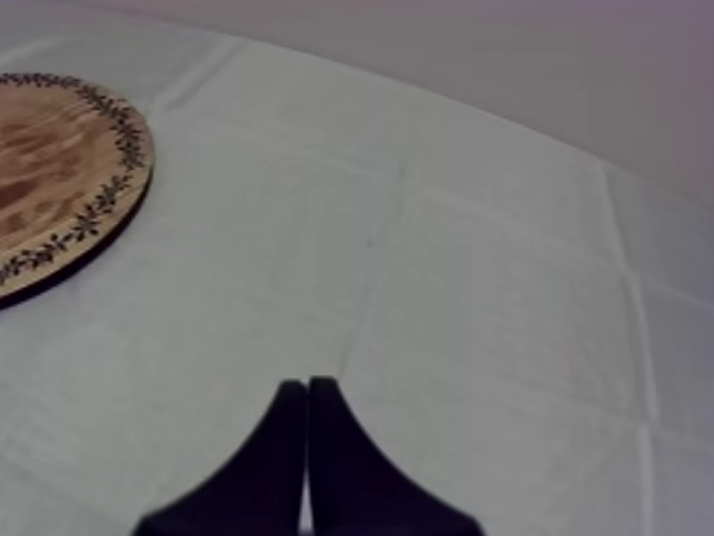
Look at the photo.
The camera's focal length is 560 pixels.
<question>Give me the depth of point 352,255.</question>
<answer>392 mm</answer>
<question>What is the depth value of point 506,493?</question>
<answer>287 mm</answer>
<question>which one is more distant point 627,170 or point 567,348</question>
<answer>point 627,170</answer>
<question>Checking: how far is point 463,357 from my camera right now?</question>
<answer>353 mm</answer>
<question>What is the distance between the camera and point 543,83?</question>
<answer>586 mm</answer>
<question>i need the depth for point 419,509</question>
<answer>66 mm</answer>
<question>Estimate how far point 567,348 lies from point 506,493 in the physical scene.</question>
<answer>136 mm</answer>
